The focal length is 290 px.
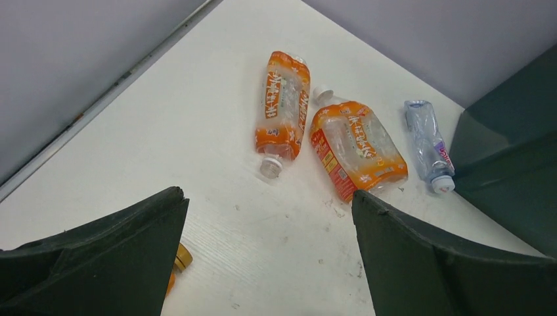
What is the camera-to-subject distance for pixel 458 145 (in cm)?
53.3

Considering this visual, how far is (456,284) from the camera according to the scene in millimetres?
61

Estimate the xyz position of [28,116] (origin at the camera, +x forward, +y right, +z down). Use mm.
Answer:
(334, -296, -53)

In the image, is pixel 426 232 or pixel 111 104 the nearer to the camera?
pixel 426 232

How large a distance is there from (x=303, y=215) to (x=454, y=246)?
34.0 centimetres

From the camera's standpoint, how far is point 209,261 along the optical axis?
35.0 centimetres

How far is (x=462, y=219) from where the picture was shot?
1.619 ft

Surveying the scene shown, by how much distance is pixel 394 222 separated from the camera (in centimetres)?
9.6

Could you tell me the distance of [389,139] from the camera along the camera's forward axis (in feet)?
1.430

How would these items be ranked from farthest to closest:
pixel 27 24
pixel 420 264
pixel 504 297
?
pixel 27 24 > pixel 420 264 > pixel 504 297

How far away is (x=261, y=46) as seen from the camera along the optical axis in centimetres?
51.6

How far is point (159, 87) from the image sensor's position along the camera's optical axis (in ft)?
1.393

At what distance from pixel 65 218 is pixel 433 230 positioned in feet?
1.236

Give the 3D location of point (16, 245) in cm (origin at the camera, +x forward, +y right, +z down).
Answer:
(30.1, -27.9, 8.9)

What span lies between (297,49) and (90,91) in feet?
1.157

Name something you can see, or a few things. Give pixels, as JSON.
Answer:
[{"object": "loose orange cap", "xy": [180, 257]}]

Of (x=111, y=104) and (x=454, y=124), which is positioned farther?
(x=454, y=124)

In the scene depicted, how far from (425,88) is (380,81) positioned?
115 millimetres
